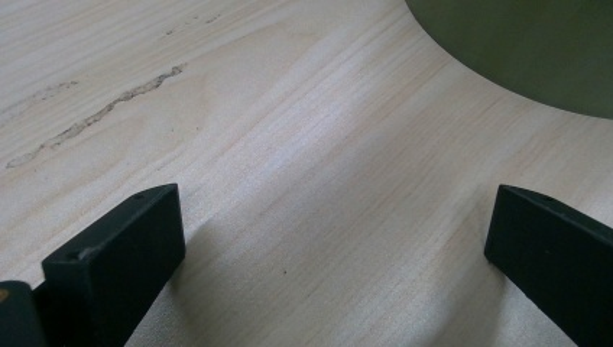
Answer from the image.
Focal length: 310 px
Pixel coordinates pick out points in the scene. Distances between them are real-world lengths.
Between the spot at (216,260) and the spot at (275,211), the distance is 2.3 cm.
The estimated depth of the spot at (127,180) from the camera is 10.6 cm.
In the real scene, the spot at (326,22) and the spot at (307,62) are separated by 2.7 cm, point to point.
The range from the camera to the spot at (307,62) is 13.0 cm.
